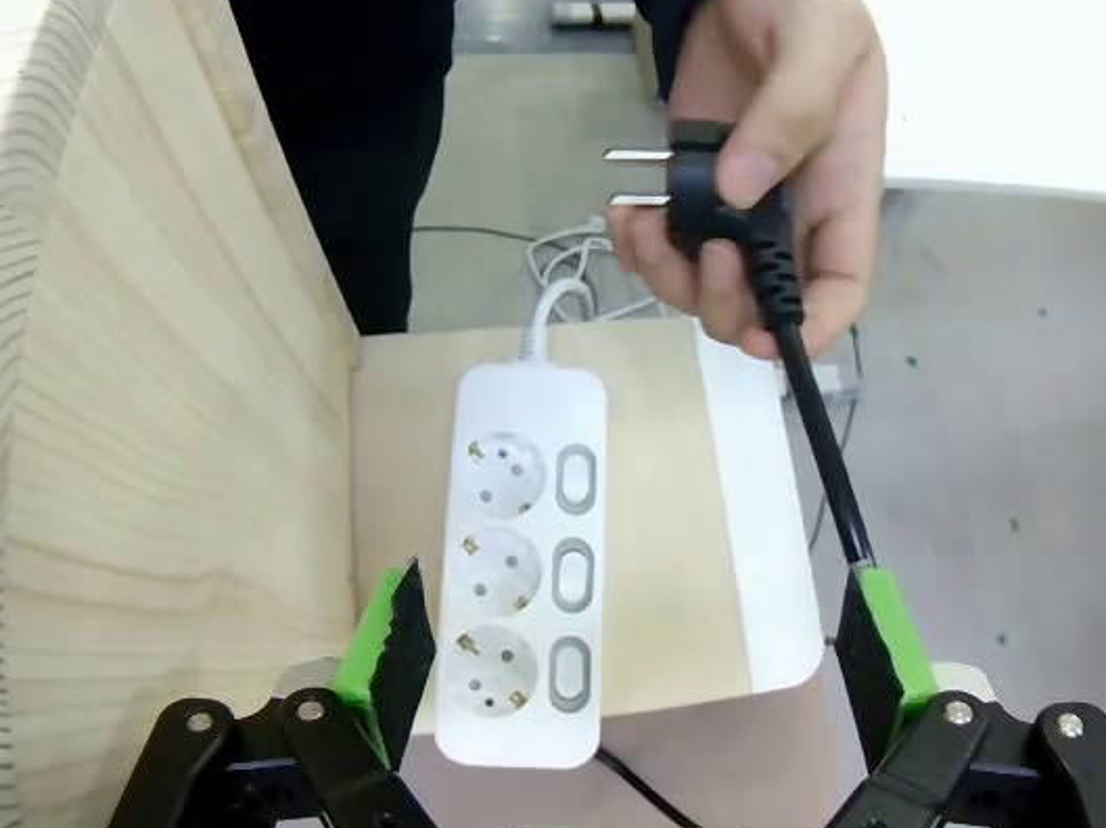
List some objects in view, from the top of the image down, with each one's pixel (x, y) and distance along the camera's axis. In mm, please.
white cable: [573, 249]; 1455 mm
white cable: [534, 348]; 347 mm
white power strip: [519, 649]; 295 mm

